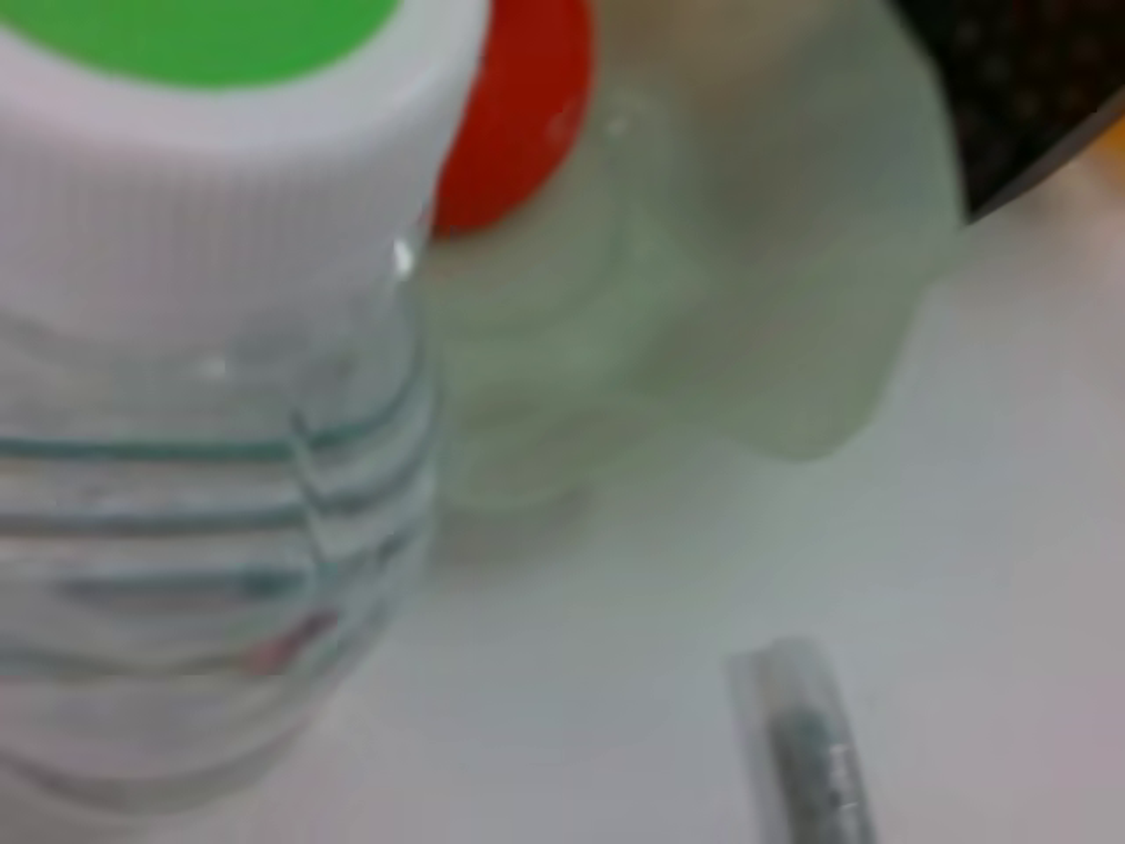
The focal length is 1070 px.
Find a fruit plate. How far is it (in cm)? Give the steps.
Location: (772, 264)
Endpoints: (427, 272), (962, 205)
Size in pixels = sqrt((962 - 427)**2 + (272 - 205)**2) = 539 px
Real size ~ 12.7 cm
Distance from the camera = focal length * real size / size in pixels = 1070 * 12.7 / 539 = 25.2 cm
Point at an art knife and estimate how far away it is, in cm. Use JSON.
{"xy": [809, 758], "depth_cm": 24.4}
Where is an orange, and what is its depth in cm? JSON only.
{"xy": [521, 122], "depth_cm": 24.0}
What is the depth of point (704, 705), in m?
0.241
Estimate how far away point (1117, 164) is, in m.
0.375
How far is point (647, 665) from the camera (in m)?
0.241
